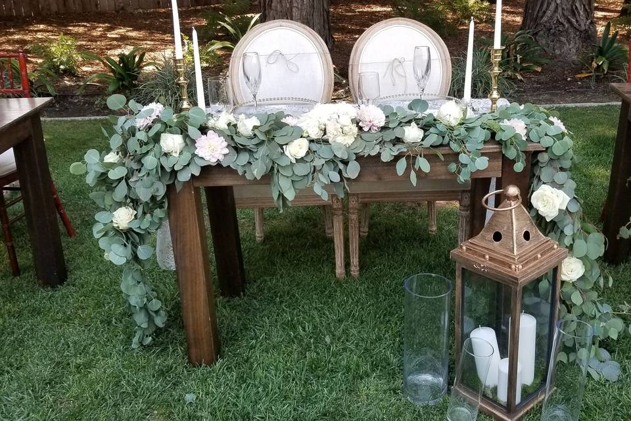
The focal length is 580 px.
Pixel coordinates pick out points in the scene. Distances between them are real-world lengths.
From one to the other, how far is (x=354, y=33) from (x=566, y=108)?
11.8 ft

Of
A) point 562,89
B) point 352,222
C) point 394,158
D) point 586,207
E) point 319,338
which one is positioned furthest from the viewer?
point 562,89

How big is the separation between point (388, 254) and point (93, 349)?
4.71 ft

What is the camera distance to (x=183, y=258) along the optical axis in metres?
1.89

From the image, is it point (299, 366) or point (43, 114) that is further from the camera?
point (43, 114)

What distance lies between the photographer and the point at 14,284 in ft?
8.89

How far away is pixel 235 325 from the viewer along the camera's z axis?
2.29 meters

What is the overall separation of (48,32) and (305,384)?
8.03 metres

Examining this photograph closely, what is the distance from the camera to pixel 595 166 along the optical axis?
3.81 m

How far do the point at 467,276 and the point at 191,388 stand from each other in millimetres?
974

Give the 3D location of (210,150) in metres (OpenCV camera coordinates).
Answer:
(-0.30, -0.17, 1.67)

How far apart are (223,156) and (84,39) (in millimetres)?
7359

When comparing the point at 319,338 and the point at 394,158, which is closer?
the point at 394,158

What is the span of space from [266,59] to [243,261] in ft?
3.15

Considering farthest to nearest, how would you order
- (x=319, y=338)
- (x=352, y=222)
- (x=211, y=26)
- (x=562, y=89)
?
(x=211, y=26)
(x=562, y=89)
(x=352, y=222)
(x=319, y=338)

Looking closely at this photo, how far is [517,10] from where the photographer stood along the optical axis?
9008 millimetres

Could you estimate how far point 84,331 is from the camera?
90.4 inches

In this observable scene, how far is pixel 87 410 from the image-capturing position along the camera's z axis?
72.7 inches

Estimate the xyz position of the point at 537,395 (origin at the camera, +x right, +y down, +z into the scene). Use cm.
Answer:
(68, 57, 178)

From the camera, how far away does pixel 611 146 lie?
4.16m

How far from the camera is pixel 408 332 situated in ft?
6.05

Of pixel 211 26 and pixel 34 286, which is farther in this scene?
pixel 211 26

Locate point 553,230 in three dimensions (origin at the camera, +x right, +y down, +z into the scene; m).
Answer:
(0.74, 0.06, 1.78)
